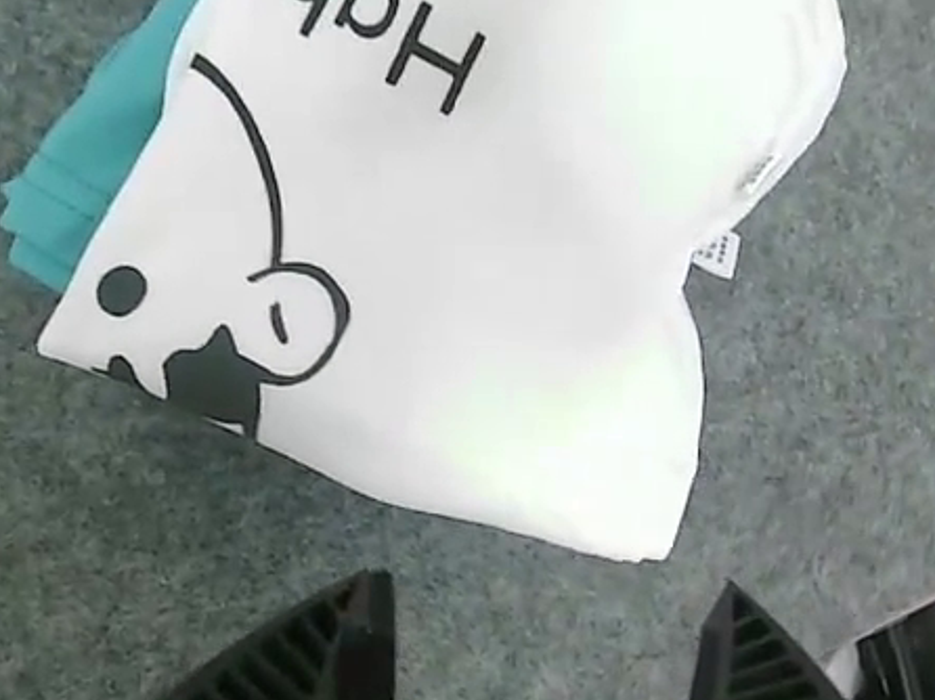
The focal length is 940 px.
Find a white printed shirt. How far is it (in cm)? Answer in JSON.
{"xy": [460, 258], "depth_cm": 21.0}
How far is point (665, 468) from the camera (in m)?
0.22
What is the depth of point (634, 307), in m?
0.22
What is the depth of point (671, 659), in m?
0.31
